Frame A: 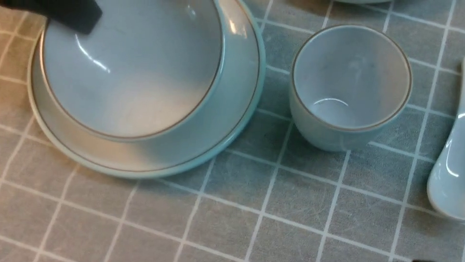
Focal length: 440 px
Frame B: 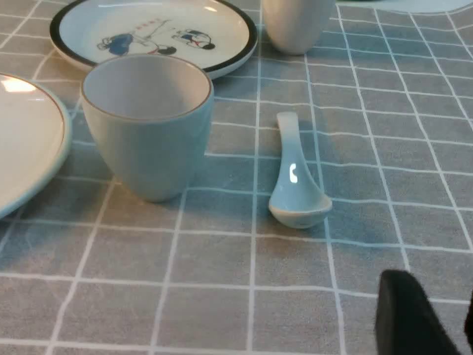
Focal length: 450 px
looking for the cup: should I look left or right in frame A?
right
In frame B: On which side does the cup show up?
left
